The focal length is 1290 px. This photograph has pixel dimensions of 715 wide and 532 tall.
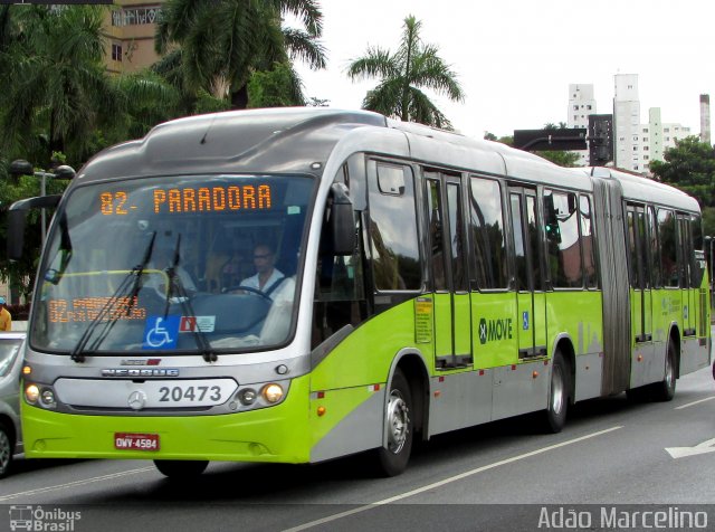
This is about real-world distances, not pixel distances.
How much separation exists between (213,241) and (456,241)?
12.7ft

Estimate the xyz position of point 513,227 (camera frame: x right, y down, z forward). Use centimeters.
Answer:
(189, -47, 1562)

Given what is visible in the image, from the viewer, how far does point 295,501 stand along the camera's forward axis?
10.8 meters

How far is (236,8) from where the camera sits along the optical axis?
3969 centimetres

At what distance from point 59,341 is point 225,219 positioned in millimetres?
1714

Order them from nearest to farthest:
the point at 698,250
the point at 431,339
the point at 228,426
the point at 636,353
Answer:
the point at 228,426 → the point at 431,339 → the point at 636,353 → the point at 698,250

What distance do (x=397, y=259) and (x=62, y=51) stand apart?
34.5m

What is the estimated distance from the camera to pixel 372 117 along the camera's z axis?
12.5 meters

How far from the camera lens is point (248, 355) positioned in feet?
33.1

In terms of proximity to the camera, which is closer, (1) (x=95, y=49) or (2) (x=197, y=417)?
(2) (x=197, y=417)

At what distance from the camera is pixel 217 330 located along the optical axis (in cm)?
1023

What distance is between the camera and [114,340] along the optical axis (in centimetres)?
1048

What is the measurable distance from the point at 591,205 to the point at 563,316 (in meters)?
2.51

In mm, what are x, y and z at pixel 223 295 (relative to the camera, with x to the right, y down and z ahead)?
(-1074, 238, 10344)

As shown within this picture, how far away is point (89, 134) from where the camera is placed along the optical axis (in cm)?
4525

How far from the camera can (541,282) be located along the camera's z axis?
53.8 ft

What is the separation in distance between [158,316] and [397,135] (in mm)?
3374

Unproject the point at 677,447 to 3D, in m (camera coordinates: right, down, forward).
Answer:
(3.59, 2.03, 14.41)

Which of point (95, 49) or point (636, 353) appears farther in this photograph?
point (95, 49)

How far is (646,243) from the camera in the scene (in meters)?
21.0

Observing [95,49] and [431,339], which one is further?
[95,49]

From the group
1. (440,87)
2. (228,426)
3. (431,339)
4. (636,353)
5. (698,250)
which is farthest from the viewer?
(440,87)

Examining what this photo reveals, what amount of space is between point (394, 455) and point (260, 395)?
2.32 meters
